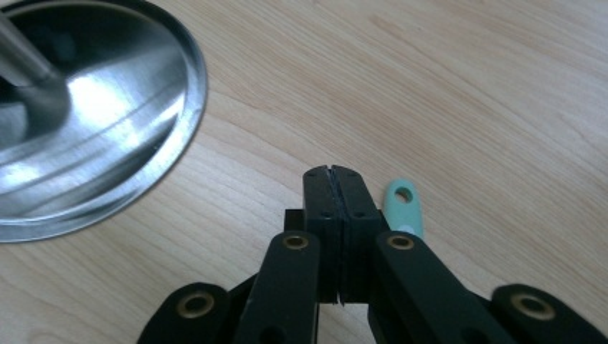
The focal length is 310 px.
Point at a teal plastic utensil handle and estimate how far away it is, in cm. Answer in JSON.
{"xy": [402, 202], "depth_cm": 14.2}
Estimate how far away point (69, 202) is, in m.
0.135
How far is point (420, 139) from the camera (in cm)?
15.6
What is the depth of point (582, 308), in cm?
12.9
